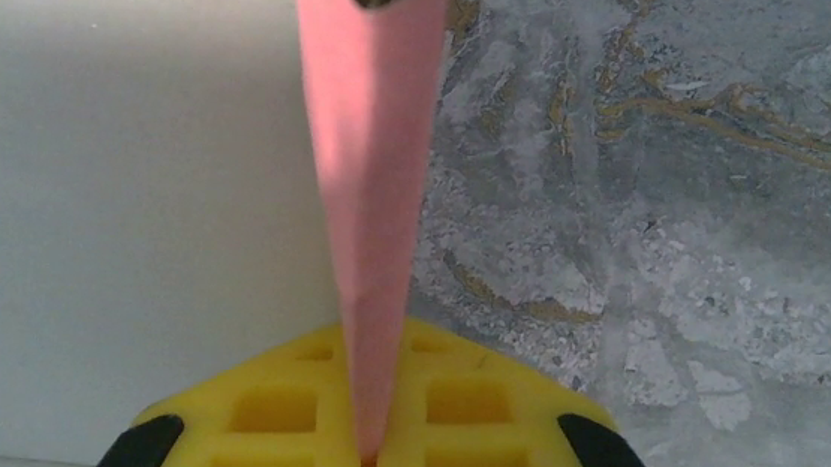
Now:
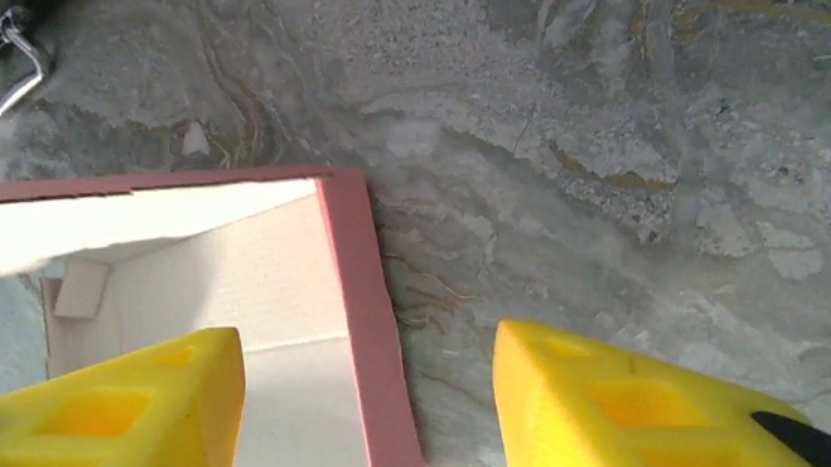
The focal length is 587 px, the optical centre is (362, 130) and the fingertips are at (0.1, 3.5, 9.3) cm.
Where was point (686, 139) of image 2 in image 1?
[612, 259]
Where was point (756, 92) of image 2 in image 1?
[681, 208]
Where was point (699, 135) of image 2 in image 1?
[626, 254]
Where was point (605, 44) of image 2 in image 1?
[519, 129]
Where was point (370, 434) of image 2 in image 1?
out of view
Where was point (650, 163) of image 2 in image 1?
[573, 287]
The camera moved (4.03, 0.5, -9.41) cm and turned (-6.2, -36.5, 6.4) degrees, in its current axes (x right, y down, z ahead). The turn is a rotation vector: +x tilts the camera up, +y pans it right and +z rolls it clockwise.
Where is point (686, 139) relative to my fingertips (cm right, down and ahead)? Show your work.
Match in image 1: (612, 259)
Lens distortion: small
Without the rotation = (612, 259) rotated by (6.2, 36.5, -6.4) degrees = (1368, 185)
Shift in x = 1368 - 686 = 682 px
Pixels from centre = 1368 - 362 = 1006 px
Depth = (focal length · move right - pixels from centre · move ahead) / shift = (587 · 4.03 - 1006 · (-9.41)) / 682 = (2365.61 - (-9466.46)) / 682 = 11832.07 / 682 = 17.3 cm
Right of the camera = (x - centre x) · depth / focal length = (686 - 362) · 17.3 / 587 = 9.5 cm
Down from the camera = (y - centre y) · depth / focal length = (139 - 130) · 17.3 / 587 = 0.3 cm
From the fingertips = (right, down, depth) - fingertips = (9.5, 0.3, 17.3) - (0.1, 3.5, 9.3) = (9.4, -3.2, 8.0) cm
Would the fingertips close on that exact spot? no
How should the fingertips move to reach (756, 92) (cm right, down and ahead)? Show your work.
Match in image 1: (681, 208)
Lens distortion: small
Without the rotation = (681, 208) rotated by (6.2, 36.5, -6.4) degrees = (1626, 79)
Shift in x = 1626 - 756 = 870 px
Pixels from centre = 1626 - 362 = 1264 px
Depth = (focal length · move right - pixels from centre · move ahead) / shift = (587 · 4.03 - 1264 · (-9.41)) / 870 = (2365.61 - (-11894.24)) / 870 = 14259.85 / 870 = 16.4 cm
Right of the camera ≈ 11.2 cm
Down from the camera ≈ -1.1 cm
From the fingertips = (right, down, depth) - fingertips = (11.2, -1.1, 16.4) - (0.1, 3.5, 9.3) = (11.1, -4.6, 7.1) cm
Would the fingertips close on that exact spot? no
